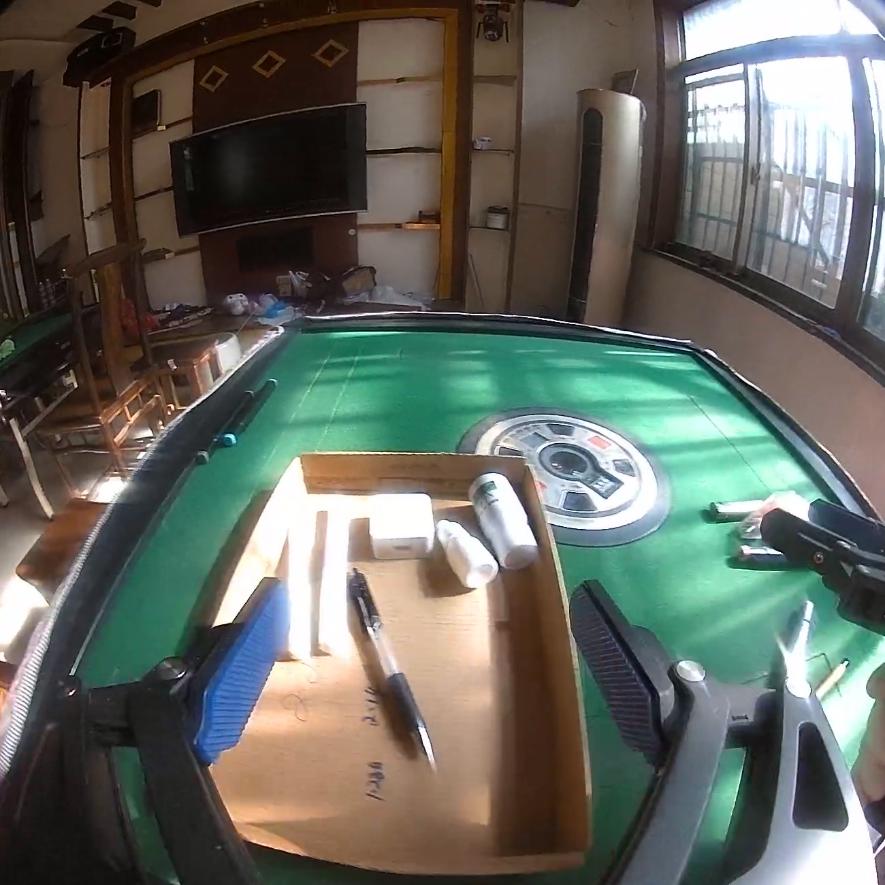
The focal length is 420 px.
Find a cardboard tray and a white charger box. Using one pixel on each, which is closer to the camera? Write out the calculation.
Cardboard tray: pixel (561, 654), depth ~ 22.0 cm
White charger box: pixel (401, 524), depth ~ 30.7 cm
Compare the depths: 22.0 < 30.7
Answer: cardboard tray
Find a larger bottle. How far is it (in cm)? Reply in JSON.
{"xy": [501, 521], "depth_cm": 30.3}
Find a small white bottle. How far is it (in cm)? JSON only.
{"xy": [470, 561], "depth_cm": 27.8}
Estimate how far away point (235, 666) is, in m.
0.076
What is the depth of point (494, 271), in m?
2.237
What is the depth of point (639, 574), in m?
0.301
